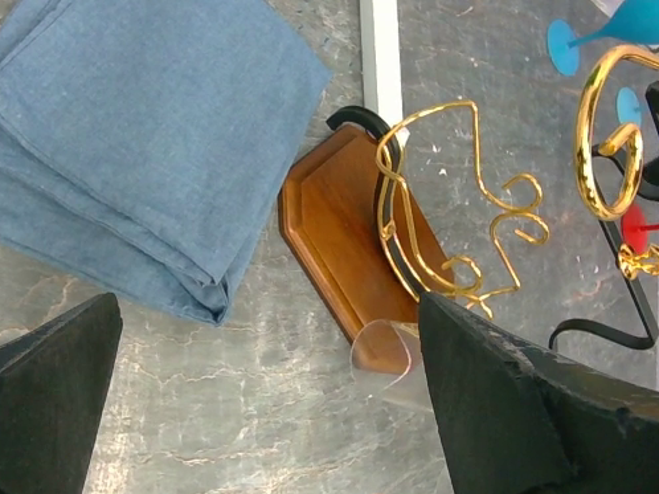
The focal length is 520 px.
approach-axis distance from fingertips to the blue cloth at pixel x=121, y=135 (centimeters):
17.8
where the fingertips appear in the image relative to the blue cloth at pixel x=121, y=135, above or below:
below
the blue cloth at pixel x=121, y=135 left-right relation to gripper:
left
